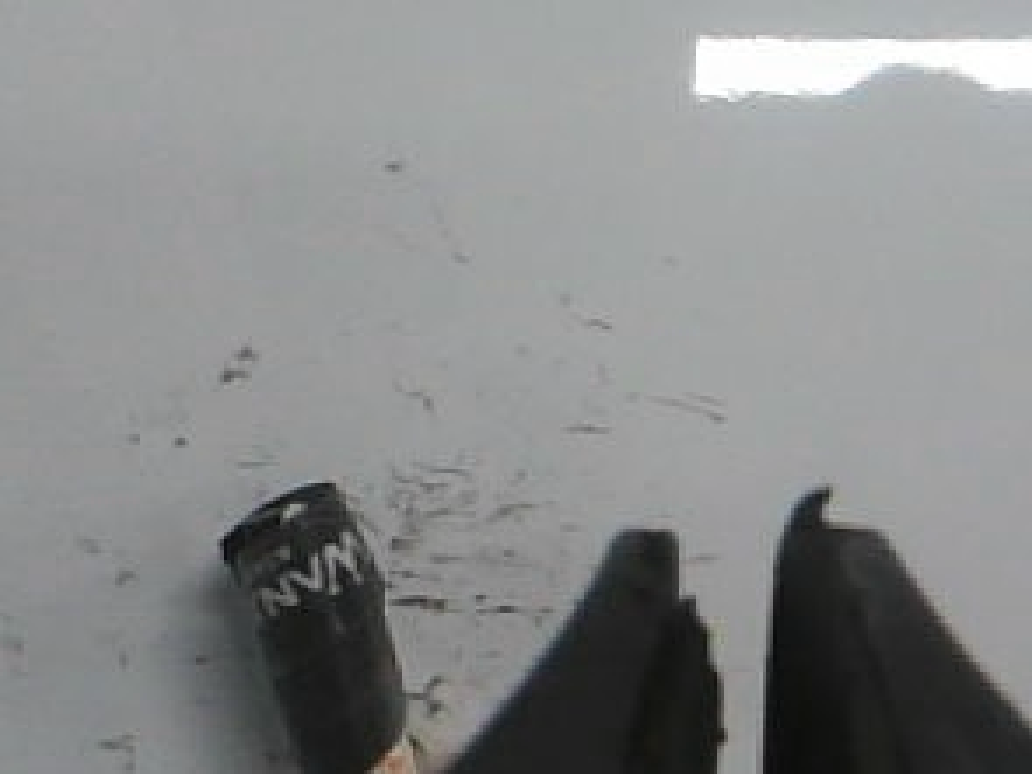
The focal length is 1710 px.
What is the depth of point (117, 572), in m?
0.279
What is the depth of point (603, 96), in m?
0.282
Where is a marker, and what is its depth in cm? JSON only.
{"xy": [302, 555], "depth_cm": 25.7}
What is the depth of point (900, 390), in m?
0.293
